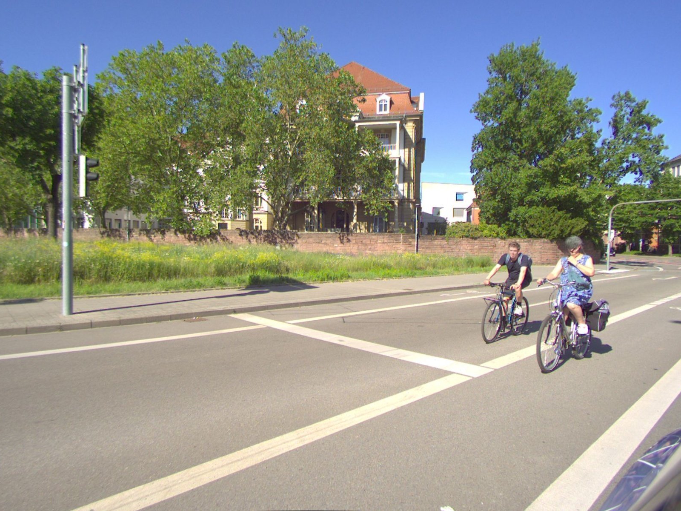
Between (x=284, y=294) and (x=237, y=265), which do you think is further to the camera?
(x=237, y=265)

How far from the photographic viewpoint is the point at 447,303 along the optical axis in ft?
39.7

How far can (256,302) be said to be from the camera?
1060 centimetres

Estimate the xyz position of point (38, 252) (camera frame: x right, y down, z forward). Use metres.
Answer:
(-8.32, -0.07, 11.12)

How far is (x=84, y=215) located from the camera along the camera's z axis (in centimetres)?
6423

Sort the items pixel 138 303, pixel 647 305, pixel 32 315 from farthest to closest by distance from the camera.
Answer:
pixel 647 305 → pixel 138 303 → pixel 32 315

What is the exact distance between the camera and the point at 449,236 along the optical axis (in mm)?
35989

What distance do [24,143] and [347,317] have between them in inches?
785

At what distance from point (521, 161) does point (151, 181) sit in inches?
1562

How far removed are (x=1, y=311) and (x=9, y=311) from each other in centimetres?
14

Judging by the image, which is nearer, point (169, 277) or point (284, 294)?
point (284, 294)

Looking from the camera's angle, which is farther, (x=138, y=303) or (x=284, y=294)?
(x=284, y=294)

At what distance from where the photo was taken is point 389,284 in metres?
15.9

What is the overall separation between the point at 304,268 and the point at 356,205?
29.8 meters

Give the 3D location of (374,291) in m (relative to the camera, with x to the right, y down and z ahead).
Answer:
(1.10, 1.11, 13.88)

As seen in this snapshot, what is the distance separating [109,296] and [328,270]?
8.01 metres

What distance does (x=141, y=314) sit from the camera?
27.9 feet

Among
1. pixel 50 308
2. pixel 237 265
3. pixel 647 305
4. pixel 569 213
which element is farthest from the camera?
pixel 569 213

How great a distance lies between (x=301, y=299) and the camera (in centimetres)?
1152

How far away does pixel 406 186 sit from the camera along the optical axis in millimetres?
48098

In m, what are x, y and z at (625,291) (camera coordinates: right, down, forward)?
(10.67, 1.28, 16.64)

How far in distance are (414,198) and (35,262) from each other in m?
41.0

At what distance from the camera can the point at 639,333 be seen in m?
8.16
